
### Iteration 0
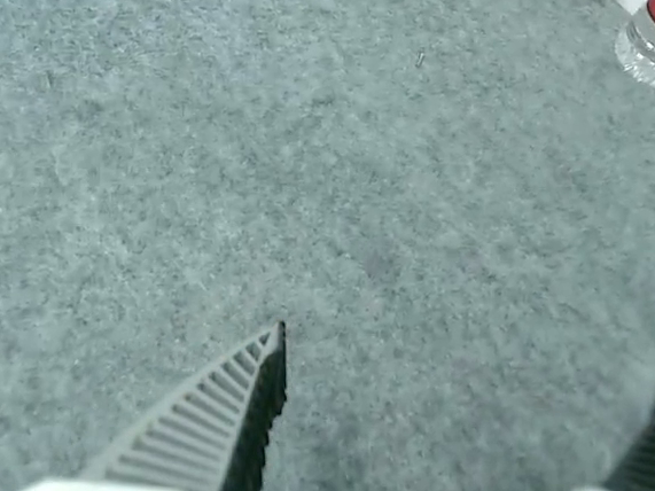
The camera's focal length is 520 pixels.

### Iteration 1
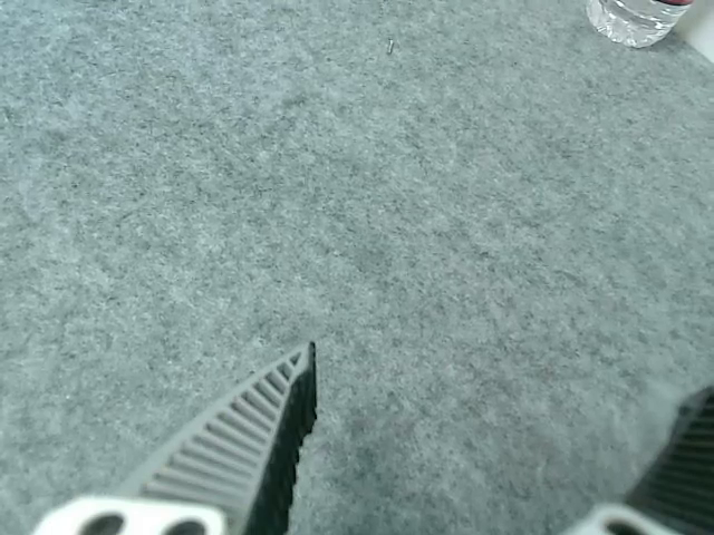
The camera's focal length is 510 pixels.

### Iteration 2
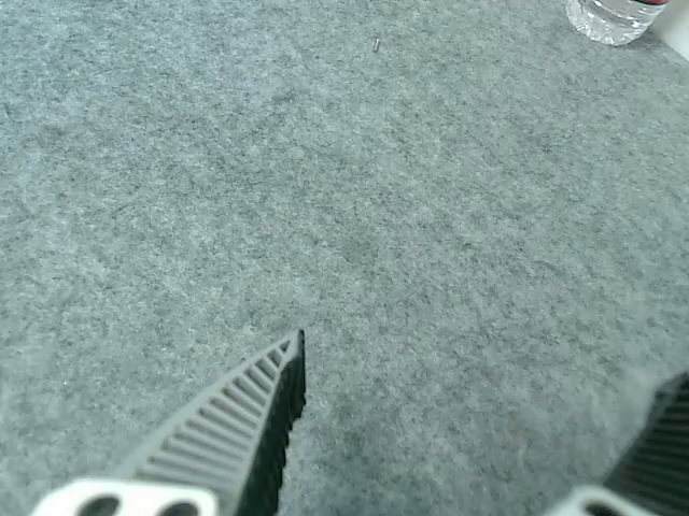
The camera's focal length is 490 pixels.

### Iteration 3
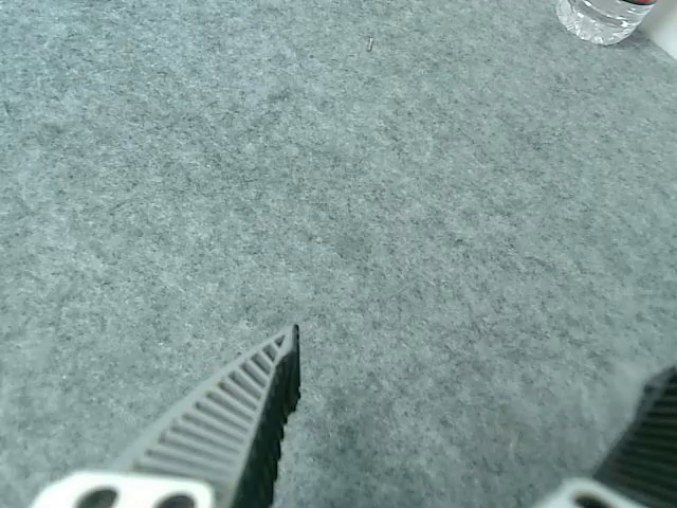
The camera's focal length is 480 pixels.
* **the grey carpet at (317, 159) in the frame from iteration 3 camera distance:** 18 cm
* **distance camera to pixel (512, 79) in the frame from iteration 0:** 24 cm
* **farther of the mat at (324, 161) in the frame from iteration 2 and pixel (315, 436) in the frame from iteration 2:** the mat at (324, 161) in the frame from iteration 2
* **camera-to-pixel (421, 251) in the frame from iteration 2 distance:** 17 cm
